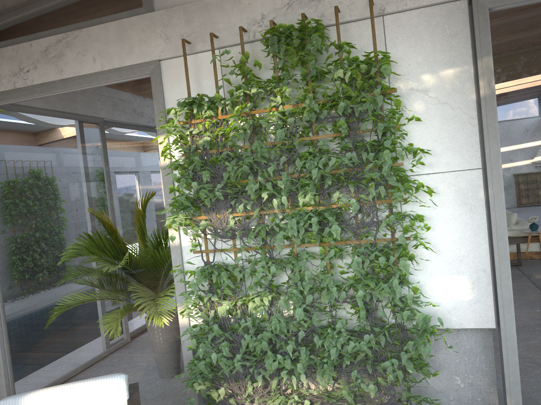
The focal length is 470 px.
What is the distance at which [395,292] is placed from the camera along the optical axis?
2724 millimetres

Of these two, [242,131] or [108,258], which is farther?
[108,258]

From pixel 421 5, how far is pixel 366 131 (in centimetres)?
79

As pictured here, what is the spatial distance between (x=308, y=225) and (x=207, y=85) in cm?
119

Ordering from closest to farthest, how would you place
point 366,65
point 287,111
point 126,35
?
1. point 366,65
2. point 287,111
3. point 126,35

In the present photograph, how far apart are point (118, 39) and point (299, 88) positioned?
55.0 inches

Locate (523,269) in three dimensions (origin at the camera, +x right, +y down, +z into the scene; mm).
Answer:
(1450, 383, 2688)

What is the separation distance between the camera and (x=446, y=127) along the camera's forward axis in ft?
8.97

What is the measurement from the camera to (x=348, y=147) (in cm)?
277

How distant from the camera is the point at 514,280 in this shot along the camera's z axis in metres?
2.71

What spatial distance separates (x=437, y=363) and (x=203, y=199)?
1780mm

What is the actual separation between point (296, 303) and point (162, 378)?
1.30m

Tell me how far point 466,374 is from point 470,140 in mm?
1424

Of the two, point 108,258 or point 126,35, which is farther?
point 108,258

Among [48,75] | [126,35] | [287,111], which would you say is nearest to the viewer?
[287,111]

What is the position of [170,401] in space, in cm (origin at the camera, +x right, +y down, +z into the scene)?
(-73, 146, 344)

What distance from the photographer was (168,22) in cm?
316

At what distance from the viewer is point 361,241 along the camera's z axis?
9.13 feet

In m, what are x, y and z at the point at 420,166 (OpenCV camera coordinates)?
(0.90, -0.22, 2.79)

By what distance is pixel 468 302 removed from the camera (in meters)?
2.77

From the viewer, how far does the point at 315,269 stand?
119 inches

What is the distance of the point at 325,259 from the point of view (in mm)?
2835

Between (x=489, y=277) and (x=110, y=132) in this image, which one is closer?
(x=489, y=277)
